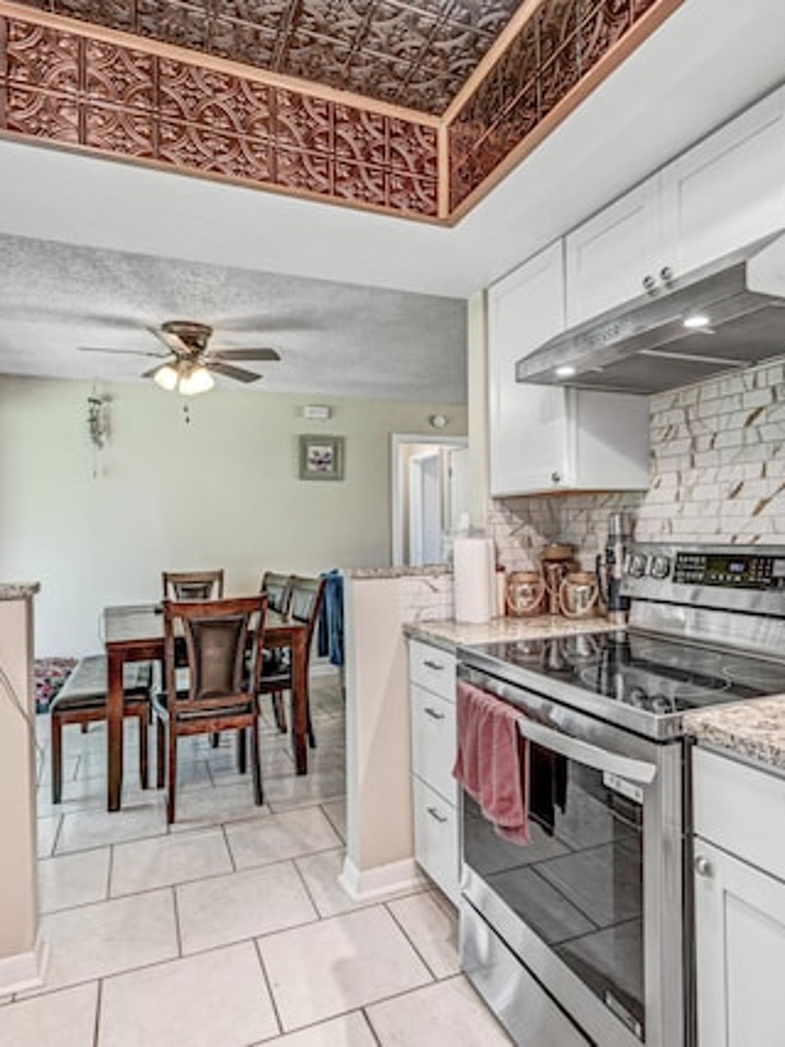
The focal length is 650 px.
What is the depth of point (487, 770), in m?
1.591
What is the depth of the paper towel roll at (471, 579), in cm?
227.3
